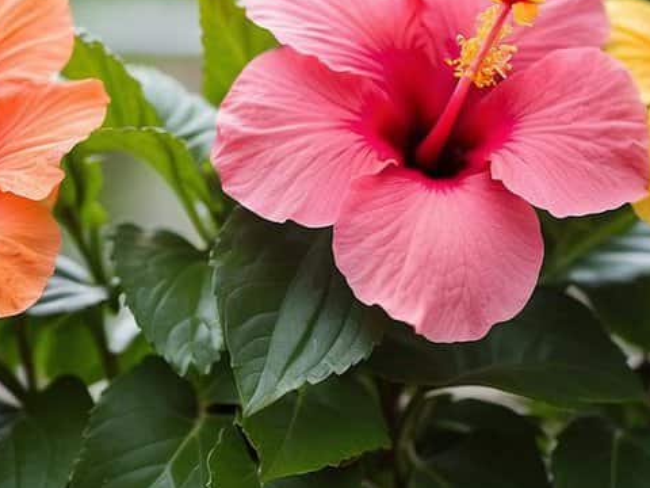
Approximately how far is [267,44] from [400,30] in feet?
0.25

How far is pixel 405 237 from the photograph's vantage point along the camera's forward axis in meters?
0.62

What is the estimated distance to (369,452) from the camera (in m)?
0.73

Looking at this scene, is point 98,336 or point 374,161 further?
point 98,336

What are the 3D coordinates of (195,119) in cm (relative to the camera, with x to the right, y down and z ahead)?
(-6, -5, 78)

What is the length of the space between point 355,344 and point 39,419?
16 centimetres

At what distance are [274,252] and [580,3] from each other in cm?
16

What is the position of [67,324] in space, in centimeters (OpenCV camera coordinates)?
(-12, 4, 82)

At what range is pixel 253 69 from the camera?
0.66 meters

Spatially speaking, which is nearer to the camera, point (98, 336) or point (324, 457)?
point (324, 457)

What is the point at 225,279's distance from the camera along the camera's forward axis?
25.5 inches

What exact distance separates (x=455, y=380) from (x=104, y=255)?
246mm

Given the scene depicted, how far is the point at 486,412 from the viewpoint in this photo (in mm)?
752

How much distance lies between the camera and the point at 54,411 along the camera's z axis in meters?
0.73

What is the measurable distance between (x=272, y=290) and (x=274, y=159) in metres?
0.05

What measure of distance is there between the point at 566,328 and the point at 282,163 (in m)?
0.14

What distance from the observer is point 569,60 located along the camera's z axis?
2.20 ft

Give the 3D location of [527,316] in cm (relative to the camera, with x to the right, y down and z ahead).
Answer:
(8, 3, 71)

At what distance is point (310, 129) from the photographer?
0.65m

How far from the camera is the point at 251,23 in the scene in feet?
2.47
